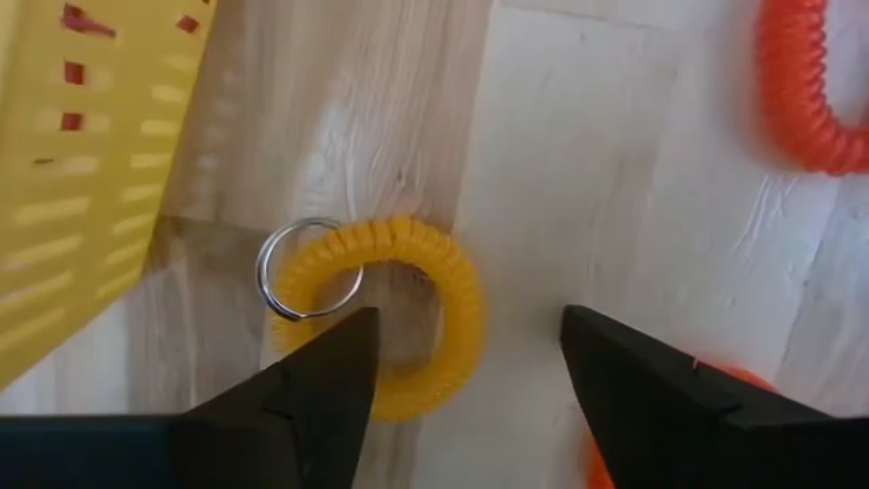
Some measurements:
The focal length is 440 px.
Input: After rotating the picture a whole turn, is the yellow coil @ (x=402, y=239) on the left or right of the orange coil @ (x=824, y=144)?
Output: left
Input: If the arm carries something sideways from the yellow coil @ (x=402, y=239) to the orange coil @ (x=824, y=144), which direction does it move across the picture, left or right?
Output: right
